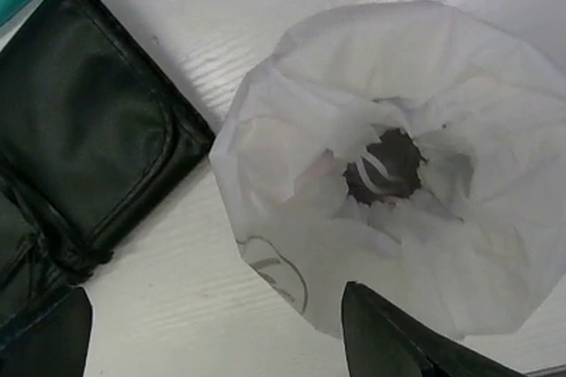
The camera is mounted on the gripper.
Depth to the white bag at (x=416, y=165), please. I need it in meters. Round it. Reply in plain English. The camera is 0.19 m from the white bag at (x=416, y=165).
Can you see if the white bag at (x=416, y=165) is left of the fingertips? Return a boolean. False
